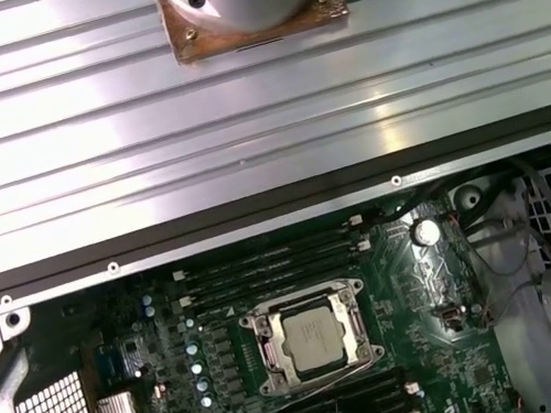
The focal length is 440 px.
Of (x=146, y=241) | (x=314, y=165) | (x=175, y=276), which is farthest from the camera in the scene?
(x=314, y=165)

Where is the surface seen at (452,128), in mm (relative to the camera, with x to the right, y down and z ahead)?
(159, -70, 384)

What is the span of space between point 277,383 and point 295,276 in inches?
3.31

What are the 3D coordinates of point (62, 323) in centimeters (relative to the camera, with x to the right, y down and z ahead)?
(-12.4, 6.8, 25.8)

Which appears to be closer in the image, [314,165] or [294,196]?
[294,196]

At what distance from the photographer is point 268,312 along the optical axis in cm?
34.5

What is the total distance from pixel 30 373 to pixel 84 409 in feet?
0.315

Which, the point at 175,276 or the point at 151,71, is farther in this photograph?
the point at 151,71

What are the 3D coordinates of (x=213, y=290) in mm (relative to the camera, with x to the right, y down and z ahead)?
(-49, 66, 346)

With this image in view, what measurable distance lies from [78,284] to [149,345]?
0.160 metres

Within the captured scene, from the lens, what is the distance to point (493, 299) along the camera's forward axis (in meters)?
0.351

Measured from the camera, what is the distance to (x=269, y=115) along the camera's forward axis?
0.388 m

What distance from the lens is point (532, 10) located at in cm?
39.0

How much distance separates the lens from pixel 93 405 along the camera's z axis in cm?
30.9

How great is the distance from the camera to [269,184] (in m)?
0.382

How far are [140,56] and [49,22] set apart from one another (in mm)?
86

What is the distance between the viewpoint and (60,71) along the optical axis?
0.392 meters

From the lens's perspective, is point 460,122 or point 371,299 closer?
point 371,299

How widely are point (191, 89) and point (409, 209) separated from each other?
21.5cm

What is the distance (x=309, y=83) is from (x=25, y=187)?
0.856ft

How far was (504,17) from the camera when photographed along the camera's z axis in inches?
15.37

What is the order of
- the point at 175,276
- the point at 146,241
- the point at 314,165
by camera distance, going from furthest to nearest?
1. the point at 314,165
2. the point at 175,276
3. the point at 146,241

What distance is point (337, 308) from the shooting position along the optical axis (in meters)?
0.341
